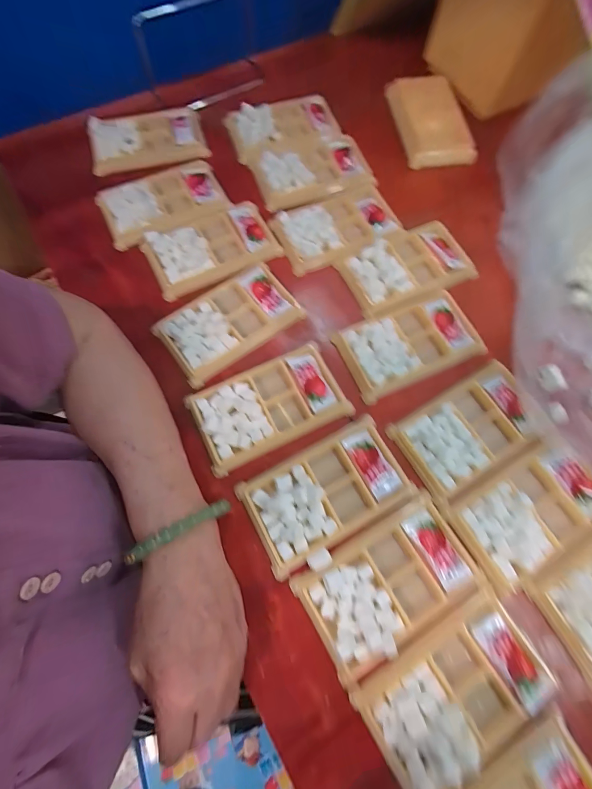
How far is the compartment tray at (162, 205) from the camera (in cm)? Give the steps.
Edge pixels: (106, 223), (214, 174)
Real size: about 13.6 cm
Size in the image = sqrt((214 - 106)^2 + (223 - 174)^2) = 119 px
Focal length: about 340 px
Depth = focal length * real size / size in the image = 340 * 13.6 / 119 = 38.9 cm
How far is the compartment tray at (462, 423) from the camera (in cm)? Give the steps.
Edge pixels: (408, 462), (518, 391)
Real size: about 12.0 cm
Size in the image = sqrt((518 - 408)^2 + (462 - 391)^2) = 131 px
Depth = focal length * real size / size in the image = 340 * 12.0 / 131 = 31.1 cm
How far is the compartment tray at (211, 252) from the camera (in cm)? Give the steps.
Edge pixels: (152, 270), (265, 223)
Real size: about 13.3 cm
Size in the image = sqrt((265 - 152)^2 + (270 - 223)^2) = 122 px
Depth = focal length * real size / size in the image = 340 * 13.3 / 122 = 37.1 cm
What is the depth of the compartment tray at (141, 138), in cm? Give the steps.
Edge pixels: (90, 148), (203, 133)
Real size: about 14.2 cm
Size in the image = sqrt((203 - 90)^2 + (148 - 133)^2) = 114 px
Depth = focal length * real size / size in the image = 340 * 14.2 / 114 = 42.4 cm
